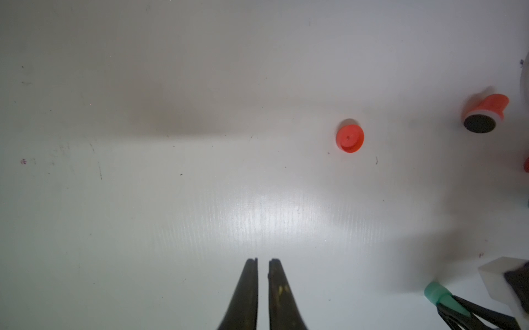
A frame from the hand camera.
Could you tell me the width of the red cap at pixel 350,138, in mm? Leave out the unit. 29
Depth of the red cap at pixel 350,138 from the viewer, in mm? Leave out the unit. 187
